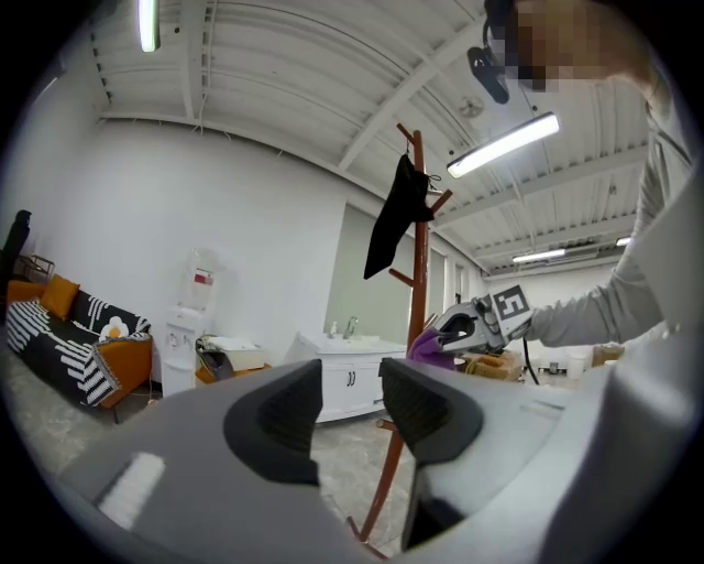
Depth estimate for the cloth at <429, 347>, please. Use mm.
~274 millimeters

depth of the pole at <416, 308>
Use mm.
~343 millimeters

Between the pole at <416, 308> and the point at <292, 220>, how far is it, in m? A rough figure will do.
~1.64 meters

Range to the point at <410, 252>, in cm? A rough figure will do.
~268 centimeters

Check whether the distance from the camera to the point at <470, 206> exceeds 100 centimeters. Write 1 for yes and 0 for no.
1

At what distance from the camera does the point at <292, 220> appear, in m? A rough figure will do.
~1.60 meters

